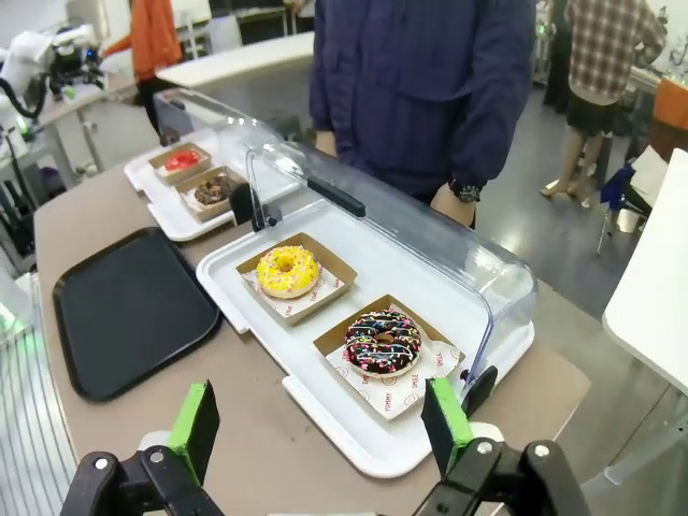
The yellow donut located at [287, 271] is approximately 9.1 centimeters in width.
Seen from the camera, the yellow donut located at [287, 271] lies at a depth of 57.7 centimeters.
Along the camera's viewing axis, the sprinkled donut located at [383, 341] is 45.8 centimeters out.
For the sprinkled donut located at [383, 341], the width is 9.0 centimeters.
The camera is separated from the black tray by 57.1 centimeters.
